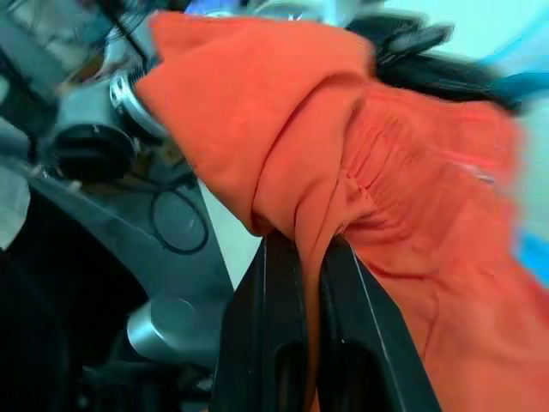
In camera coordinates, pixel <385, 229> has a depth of 111 millimeters.
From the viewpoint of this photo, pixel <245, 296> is 65 millimeters away.
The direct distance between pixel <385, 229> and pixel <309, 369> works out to 61 millimeters.
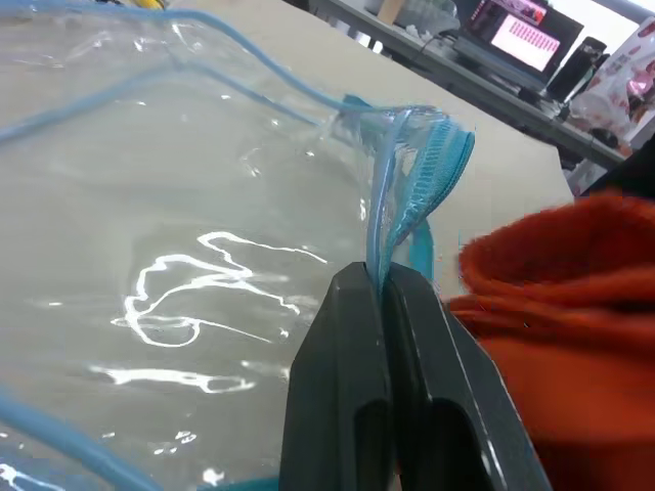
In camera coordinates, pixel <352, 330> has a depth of 67 millimeters.
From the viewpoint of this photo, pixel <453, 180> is 106 millimeters away.
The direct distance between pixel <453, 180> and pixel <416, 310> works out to 49 millimeters.
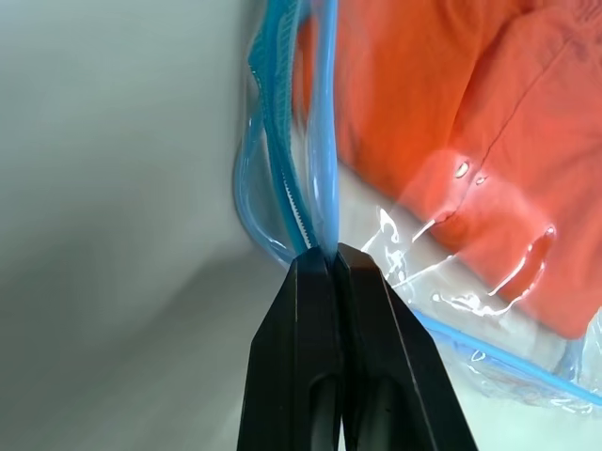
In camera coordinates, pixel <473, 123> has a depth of 143 millimeters.
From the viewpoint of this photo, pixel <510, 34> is 152 millimeters away.
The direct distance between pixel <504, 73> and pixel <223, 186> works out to 125 millimeters.
